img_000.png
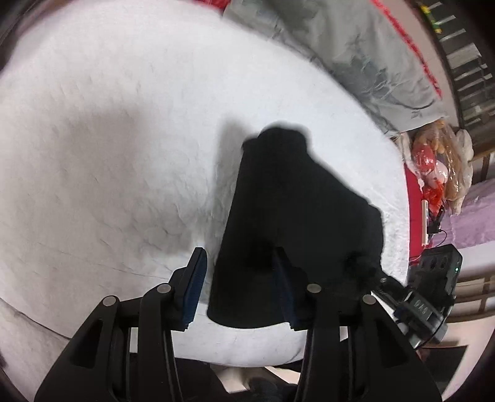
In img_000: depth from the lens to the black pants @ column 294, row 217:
0.17 m.
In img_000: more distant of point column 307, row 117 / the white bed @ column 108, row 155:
Point column 307, row 117.
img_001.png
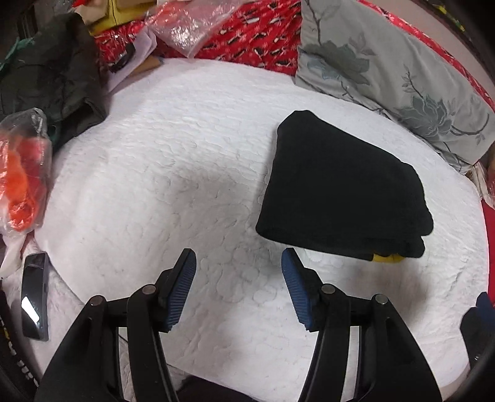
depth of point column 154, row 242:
0.17 m.
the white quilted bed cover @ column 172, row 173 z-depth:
0.21 m.
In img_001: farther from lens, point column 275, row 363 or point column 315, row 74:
Point column 315, row 74.
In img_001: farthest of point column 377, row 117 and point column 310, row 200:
Point column 377, row 117.
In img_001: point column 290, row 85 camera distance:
0.34 m.
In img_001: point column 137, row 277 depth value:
0.16 m.
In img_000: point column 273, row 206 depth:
0.16 m.
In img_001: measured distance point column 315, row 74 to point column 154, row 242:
0.43 m.
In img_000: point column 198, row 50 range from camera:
0.18 m.
